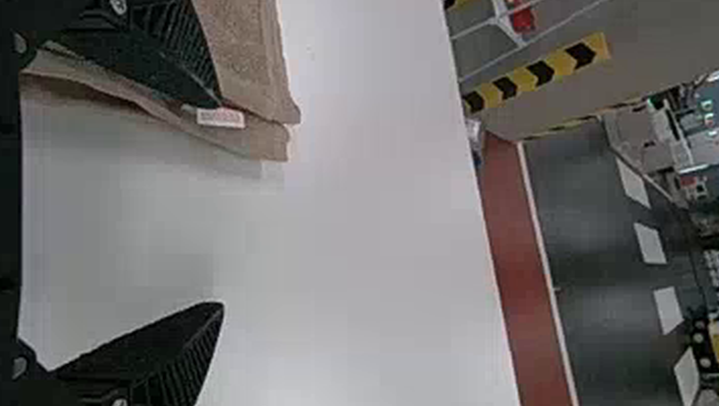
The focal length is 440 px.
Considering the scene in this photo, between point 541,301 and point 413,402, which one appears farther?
point 541,301

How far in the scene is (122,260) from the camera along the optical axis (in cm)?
22.8

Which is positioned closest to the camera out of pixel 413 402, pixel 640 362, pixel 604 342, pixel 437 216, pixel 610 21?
pixel 413 402

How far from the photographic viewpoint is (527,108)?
2418mm

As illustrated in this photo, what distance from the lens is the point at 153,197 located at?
24.7cm

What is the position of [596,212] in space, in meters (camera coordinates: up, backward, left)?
(-0.094, -4.361, -2.436)

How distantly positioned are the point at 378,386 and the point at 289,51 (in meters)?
0.269

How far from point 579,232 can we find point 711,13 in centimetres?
233.1

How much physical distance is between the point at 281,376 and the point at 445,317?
189mm

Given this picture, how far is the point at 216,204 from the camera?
0.273 meters

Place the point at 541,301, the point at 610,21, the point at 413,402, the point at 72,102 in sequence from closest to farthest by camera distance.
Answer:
the point at 72,102
the point at 413,402
the point at 610,21
the point at 541,301

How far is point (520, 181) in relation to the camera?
9.666 feet

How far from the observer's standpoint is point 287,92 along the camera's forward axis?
0.314 m

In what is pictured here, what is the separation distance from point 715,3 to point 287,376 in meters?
2.196

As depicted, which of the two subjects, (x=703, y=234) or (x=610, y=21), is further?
(x=703, y=234)

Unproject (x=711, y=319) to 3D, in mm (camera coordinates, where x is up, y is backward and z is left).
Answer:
(-1978, -6986, -5959)

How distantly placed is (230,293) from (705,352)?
9.001 meters

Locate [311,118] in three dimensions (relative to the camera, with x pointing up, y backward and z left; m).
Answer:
(0.067, -0.353, 0.037)

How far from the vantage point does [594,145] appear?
5192 mm

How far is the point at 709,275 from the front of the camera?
1181.6 cm

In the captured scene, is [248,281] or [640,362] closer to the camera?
[248,281]

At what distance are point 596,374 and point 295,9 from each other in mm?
3547

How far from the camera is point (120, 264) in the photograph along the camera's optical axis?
22.7cm
